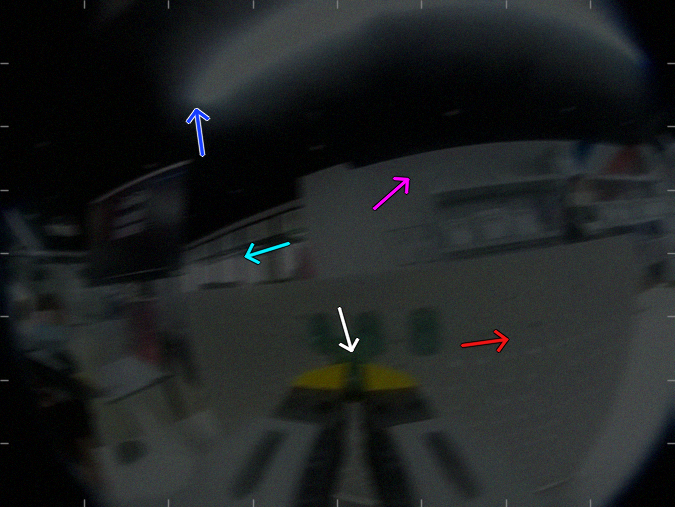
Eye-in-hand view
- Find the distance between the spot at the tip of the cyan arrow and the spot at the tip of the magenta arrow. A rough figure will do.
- ~12 feet
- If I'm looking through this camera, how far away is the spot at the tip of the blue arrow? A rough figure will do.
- ~5 feet
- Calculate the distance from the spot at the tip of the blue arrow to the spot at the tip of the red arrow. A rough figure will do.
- ~8 feet
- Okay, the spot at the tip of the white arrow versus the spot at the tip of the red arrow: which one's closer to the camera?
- the spot at the tip of the white arrow
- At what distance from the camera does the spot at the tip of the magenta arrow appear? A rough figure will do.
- ~9 feet
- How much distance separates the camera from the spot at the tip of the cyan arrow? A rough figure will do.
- ~15 feet
